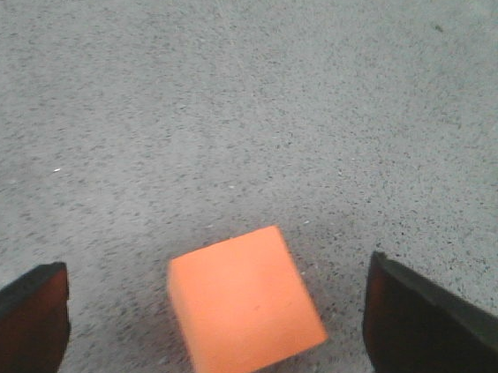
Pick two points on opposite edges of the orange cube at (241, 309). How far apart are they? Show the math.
True size ≈ 6.1 cm
Edge pixels: (215, 244), (265, 366)
Size in the image = √((265 - 215)² + (366 - 244)²) = 132 px
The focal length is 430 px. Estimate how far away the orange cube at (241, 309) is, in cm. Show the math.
Distance from the camera = focal length · true size / size in the image = 430 · 6.1 / 132 = 19.9 cm
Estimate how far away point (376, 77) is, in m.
0.384
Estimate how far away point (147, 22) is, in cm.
37.9
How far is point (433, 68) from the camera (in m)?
0.398
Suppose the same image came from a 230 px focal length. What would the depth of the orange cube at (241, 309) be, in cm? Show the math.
Distance from the camera = focal length · true size / size in the image = 230 · 6.1 / 132 = 10.6 cm
